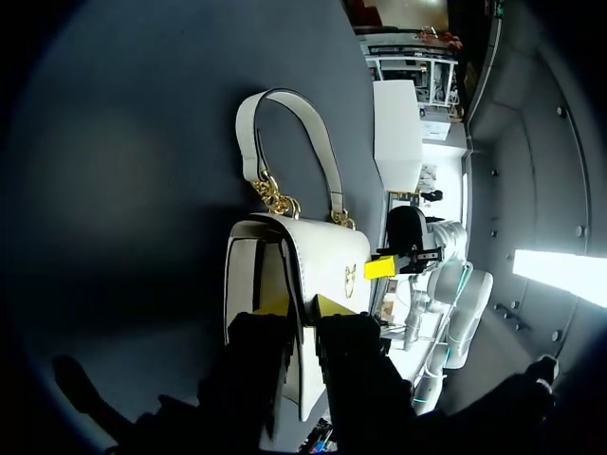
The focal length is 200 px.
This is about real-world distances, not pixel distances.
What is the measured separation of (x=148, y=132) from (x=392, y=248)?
37.1 cm

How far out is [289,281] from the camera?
105mm

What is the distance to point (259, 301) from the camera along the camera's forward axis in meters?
0.122

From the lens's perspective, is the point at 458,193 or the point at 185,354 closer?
the point at 185,354

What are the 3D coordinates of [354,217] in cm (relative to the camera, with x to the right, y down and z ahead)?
(10.3, -1.8, 39.8)

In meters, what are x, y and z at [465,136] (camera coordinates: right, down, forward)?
(4.463, -2.487, 3.750)

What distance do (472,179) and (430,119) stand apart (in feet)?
7.678

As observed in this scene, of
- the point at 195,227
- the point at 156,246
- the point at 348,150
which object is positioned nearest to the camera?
the point at 156,246

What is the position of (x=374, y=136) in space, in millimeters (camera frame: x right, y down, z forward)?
(221, -278, 554)

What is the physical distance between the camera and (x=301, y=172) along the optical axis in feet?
0.633

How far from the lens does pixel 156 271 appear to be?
3.08 inches

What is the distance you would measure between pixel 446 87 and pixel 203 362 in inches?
164.70

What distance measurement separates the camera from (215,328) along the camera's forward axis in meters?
0.114

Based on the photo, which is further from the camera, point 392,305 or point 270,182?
point 392,305

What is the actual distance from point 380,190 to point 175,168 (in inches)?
29.98

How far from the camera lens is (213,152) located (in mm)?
102

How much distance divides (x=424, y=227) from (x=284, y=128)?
0.281 metres

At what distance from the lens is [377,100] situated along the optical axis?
0.547 m

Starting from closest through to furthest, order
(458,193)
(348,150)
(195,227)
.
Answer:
1. (195,227)
2. (348,150)
3. (458,193)

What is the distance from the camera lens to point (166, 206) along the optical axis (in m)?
0.082

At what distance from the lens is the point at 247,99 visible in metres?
0.108

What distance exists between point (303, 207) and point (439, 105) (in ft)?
14.786

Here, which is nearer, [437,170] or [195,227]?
[195,227]
